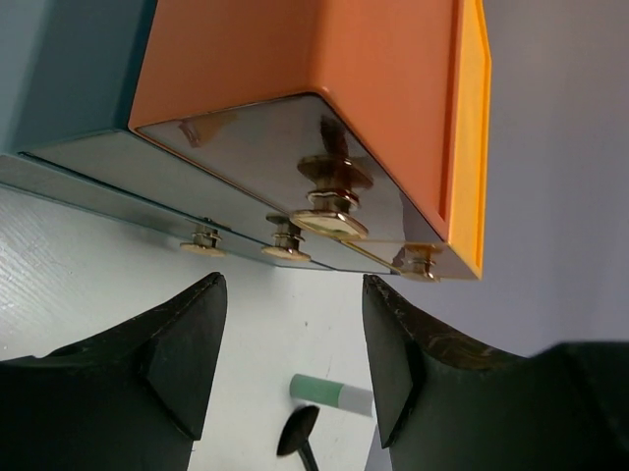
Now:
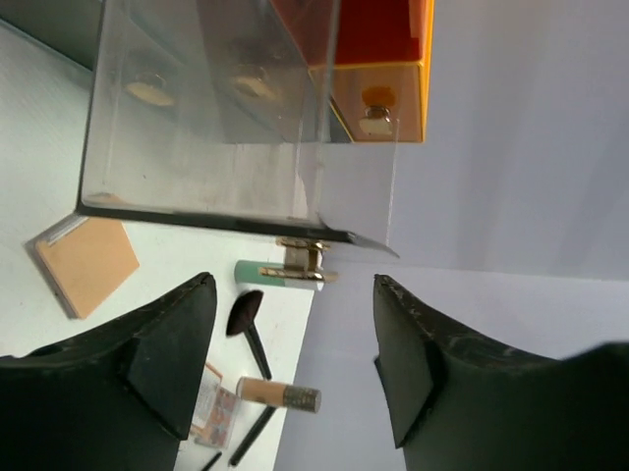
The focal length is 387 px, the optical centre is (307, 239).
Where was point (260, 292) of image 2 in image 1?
[316, 408]
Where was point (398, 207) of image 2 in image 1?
[474, 313]
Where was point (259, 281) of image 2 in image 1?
[316, 398]
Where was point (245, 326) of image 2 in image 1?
[298, 444]
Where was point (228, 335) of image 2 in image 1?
[279, 455]
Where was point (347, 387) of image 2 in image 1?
out of view
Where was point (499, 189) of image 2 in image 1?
[593, 302]
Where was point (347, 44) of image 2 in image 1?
hidden
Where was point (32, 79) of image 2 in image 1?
[110, 245]
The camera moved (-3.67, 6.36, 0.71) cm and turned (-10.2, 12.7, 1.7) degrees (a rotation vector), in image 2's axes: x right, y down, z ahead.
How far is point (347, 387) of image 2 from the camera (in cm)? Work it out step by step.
In image 1: out of view, so can't triangulate
Depth by eye ~ 81.0 cm
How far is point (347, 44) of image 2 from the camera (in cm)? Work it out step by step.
In image 1: hidden, so can't triangulate
Depth by eye ~ 23.4 cm
